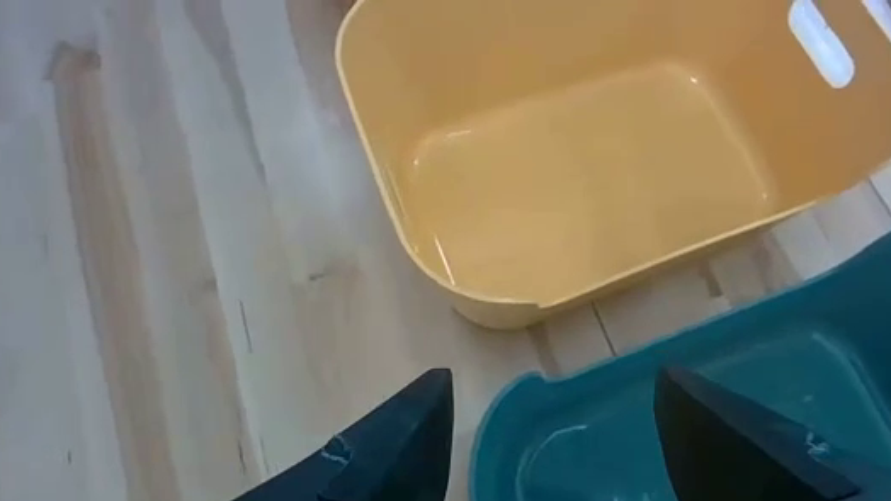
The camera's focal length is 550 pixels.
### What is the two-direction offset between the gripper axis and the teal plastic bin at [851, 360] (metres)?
Shift 0.201 metres to the right and 0.100 metres down.

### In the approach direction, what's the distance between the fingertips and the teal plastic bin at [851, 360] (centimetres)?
It's 21.5 centimetres.

